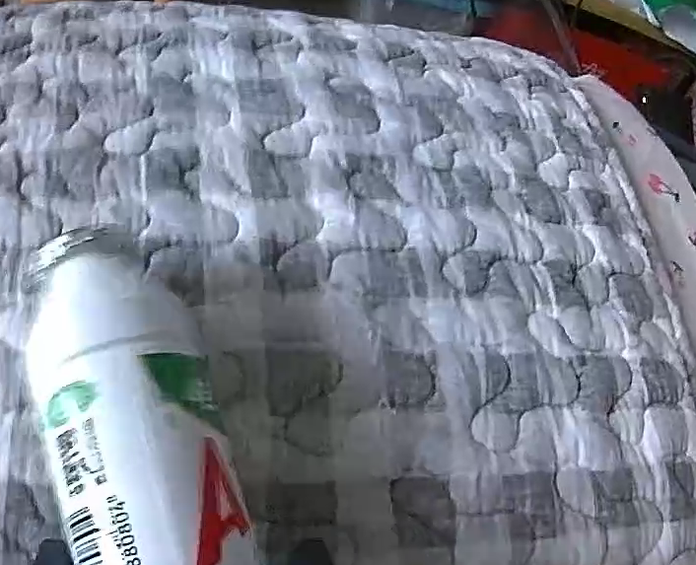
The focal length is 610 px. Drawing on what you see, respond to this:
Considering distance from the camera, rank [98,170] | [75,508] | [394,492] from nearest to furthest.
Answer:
[75,508] < [394,492] < [98,170]

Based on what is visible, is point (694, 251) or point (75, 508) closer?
point (75, 508)

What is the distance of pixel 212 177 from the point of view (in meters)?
0.175

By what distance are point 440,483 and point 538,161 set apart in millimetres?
128

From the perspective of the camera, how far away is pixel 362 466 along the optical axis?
0.462 feet

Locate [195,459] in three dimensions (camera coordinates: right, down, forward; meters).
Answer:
(-0.026, 0.031, 0.100)

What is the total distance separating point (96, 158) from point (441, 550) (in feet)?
0.477

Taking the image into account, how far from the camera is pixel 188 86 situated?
194 mm

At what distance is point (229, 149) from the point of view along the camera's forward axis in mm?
182

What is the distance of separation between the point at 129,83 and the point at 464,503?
16.5cm

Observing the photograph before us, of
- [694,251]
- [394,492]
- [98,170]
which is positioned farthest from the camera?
[694,251]

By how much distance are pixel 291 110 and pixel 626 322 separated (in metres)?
0.128

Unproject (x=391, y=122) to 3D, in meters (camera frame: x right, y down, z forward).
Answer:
(0.017, -0.055, 0.205)

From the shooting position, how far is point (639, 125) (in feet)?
0.881

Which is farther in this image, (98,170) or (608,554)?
(98,170)

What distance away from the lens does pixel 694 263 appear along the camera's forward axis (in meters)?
0.227

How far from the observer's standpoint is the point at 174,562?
0.087 meters

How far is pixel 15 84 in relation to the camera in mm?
180

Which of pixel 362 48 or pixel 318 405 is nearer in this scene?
pixel 318 405

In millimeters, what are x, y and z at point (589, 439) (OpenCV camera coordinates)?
(71, 40, 162)

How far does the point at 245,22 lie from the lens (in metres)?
0.222

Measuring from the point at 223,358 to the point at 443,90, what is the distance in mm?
137

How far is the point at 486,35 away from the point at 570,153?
56.5cm
